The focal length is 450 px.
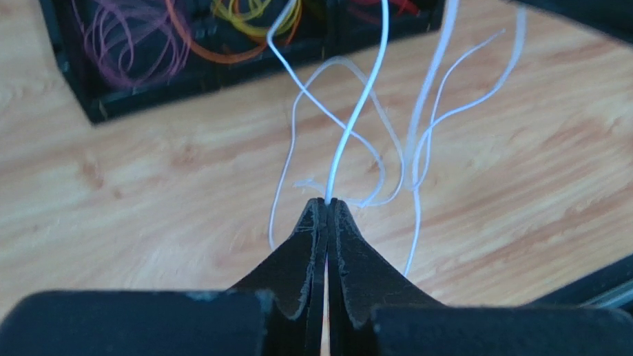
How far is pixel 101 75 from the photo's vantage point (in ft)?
1.401

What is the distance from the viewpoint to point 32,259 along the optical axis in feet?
1.367

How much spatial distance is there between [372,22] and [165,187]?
0.274 meters

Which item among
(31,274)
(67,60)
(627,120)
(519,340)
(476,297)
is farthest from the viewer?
(627,120)

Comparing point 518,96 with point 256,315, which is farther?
point 518,96

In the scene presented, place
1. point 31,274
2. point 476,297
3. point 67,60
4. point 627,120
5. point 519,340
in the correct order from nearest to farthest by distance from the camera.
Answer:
1. point 519,340
2. point 67,60
3. point 31,274
4. point 476,297
5. point 627,120

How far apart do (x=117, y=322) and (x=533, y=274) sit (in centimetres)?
55.1

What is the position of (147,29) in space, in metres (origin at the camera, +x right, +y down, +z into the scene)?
(-0.168, -0.148, 0.442)

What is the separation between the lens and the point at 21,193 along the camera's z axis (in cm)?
41.8

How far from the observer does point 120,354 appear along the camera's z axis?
0.032 metres

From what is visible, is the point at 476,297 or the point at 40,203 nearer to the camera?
the point at 40,203

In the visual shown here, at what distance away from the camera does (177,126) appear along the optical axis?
1.465ft

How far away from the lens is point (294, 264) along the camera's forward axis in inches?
3.59

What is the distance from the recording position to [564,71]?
0.532 m

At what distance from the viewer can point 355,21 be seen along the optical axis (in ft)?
1.533

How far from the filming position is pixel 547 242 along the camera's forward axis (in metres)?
0.513

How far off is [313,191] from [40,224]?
258 millimetres

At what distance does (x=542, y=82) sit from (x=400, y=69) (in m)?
0.182

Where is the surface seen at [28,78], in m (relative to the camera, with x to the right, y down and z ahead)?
(-0.273, -0.094, 0.424)

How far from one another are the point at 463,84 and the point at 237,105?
0.842 ft

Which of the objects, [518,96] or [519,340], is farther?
[518,96]

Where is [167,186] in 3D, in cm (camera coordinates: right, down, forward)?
(-14.5, 0.8, 44.2)

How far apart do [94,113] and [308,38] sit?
221mm
